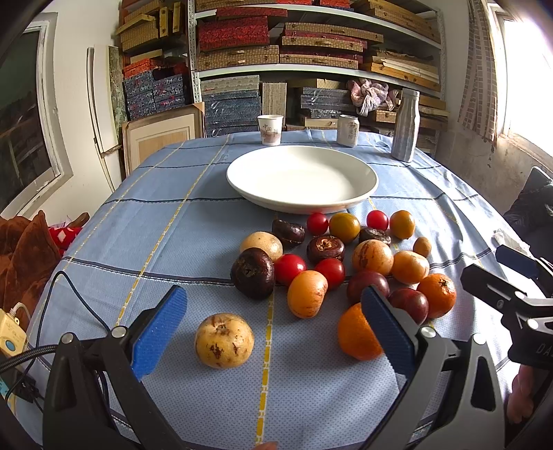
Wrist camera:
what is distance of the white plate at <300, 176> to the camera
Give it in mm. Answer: 388 mm
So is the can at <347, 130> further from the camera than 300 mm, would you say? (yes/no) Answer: yes
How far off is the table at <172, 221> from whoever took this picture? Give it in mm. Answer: 296 mm
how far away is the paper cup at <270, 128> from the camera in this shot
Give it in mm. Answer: 540 mm
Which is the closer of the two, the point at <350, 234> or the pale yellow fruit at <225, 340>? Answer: the pale yellow fruit at <225, 340>
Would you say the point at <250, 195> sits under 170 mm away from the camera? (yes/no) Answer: no
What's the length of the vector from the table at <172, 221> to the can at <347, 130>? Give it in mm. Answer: 513 mm
